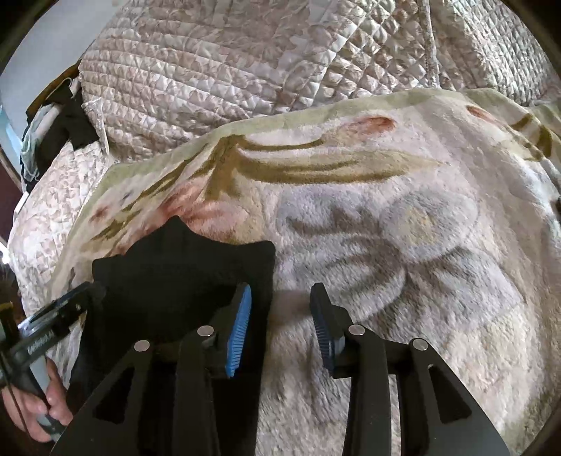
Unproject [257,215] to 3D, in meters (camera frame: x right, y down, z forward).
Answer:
(-0.018, -0.017, 0.187)

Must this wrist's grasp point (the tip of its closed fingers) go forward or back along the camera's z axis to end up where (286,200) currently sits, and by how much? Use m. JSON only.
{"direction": "forward", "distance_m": 0.056}

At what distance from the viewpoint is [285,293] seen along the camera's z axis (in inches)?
5.21

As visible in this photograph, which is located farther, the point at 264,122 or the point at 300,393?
the point at 264,122

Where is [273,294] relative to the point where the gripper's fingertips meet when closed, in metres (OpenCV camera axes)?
(-0.005, 0.001, 0.005)

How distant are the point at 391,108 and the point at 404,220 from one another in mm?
202

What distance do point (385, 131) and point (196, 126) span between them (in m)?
0.356

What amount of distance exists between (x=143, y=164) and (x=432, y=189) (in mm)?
515

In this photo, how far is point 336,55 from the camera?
25.8 cm

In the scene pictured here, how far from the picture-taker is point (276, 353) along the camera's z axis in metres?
0.109

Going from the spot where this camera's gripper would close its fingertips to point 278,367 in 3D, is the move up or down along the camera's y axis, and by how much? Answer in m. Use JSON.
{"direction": "down", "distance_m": 0.037}

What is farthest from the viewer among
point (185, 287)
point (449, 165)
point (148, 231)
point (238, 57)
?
point (238, 57)

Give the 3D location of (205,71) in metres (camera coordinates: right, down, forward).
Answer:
(-0.141, -0.315, 0.310)

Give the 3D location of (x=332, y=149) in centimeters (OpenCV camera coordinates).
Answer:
(5.8, -9.3, 21.7)

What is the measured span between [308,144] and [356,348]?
23.1 centimetres

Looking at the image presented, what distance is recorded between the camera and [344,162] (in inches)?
7.69

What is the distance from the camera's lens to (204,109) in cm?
35.5

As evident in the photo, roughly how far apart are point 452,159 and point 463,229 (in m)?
0.091

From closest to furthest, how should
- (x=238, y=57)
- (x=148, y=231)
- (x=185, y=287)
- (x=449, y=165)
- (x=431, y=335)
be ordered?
(x=431, y=335), (x=185, y=287), (x=449, y=165), (x=148, y=231), (x=238, y=57)

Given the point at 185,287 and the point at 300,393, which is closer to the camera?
the point at 300,393

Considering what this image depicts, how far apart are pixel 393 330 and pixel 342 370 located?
0.055 meters

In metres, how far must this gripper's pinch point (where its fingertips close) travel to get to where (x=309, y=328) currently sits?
0.027

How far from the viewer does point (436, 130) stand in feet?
0.592

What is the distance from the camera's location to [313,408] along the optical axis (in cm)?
8.4

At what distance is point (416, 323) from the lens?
0.310 feet

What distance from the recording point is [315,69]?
10.98 inches

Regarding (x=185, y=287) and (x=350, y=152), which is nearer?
(x=185, y=287)
